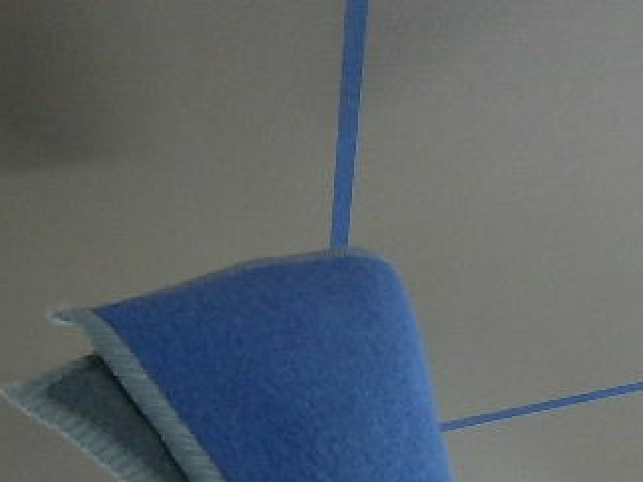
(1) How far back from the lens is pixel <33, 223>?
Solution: Approximately 17.3 inches.
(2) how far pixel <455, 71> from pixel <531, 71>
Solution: It's about 1.7 inches.
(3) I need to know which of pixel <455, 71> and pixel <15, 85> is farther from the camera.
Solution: Pixel <455, 71>.
